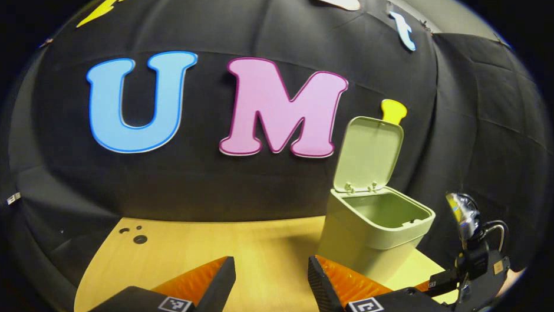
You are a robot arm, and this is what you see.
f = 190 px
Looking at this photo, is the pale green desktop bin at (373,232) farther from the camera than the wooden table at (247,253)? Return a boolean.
False
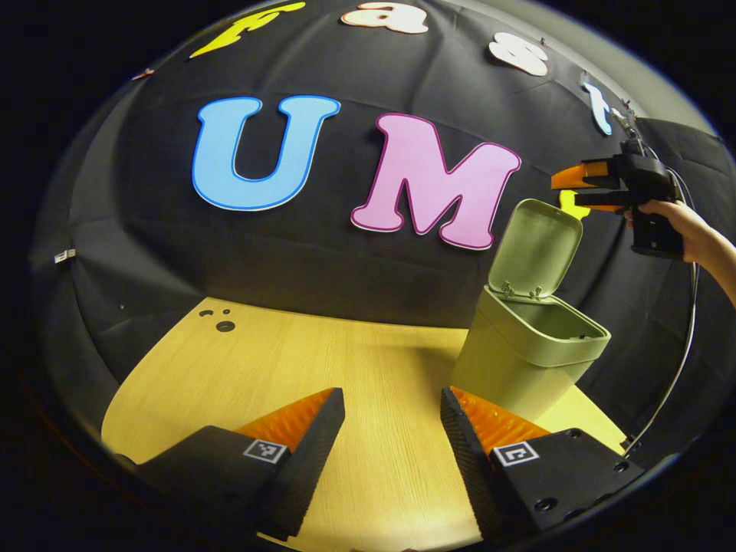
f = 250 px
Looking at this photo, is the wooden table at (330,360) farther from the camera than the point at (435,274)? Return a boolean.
False
